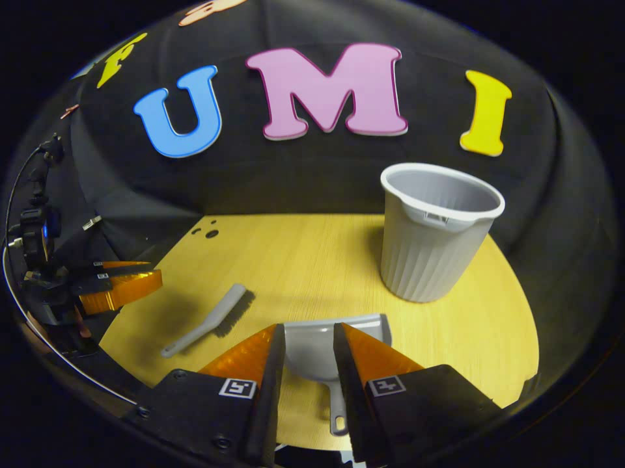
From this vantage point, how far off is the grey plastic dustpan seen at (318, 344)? 32.0 cm.
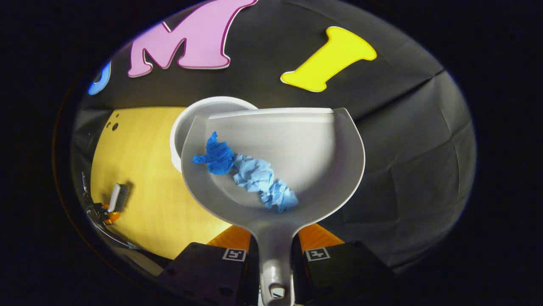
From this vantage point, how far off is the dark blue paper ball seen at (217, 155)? 15.8 cm.
